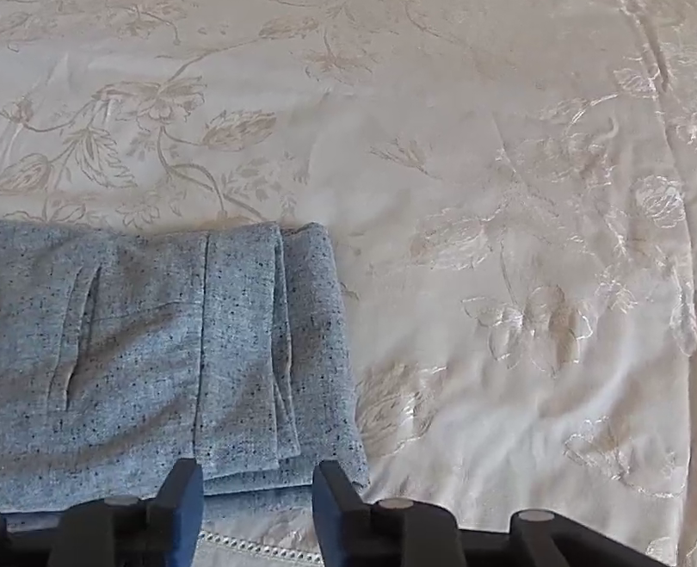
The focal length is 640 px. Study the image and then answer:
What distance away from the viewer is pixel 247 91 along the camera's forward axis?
1.793 ft

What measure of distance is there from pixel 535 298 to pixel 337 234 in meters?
0.142

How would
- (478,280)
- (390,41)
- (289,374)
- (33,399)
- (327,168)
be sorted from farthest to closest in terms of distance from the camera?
(390,41)
(327,168)
(478,280)
(289,374)
(33,399)

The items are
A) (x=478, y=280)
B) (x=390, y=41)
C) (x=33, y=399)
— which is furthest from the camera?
(x=390, y=41)

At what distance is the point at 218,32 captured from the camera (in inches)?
24.08

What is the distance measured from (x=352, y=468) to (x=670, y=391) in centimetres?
22.1

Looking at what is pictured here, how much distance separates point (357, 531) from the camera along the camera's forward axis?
99 millimetres

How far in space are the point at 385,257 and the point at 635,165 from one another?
0.816 feet

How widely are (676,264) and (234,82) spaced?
40.2 centimetres

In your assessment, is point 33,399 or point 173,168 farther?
point 173,168

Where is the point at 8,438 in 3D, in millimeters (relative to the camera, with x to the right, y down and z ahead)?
(-178, 81, 298)

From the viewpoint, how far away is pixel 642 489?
345 mm

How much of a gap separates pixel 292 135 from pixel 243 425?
0.897 feet

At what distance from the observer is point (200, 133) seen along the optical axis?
1.681 ft

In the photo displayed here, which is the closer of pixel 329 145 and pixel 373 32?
pixel 329 145

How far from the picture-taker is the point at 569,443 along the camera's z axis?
0.362m

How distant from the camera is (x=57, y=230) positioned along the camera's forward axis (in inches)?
16.28

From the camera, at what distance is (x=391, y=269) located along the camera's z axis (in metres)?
0.430

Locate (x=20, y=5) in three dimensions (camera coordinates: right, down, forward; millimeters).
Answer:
(-394, -357, 674)

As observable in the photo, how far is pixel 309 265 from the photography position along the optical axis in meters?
0.406

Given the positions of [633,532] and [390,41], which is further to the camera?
[390,41]

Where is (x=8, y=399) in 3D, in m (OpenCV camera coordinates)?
(-0.184, 0.062, 0.312)

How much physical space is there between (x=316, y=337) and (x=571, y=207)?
0.767 ft
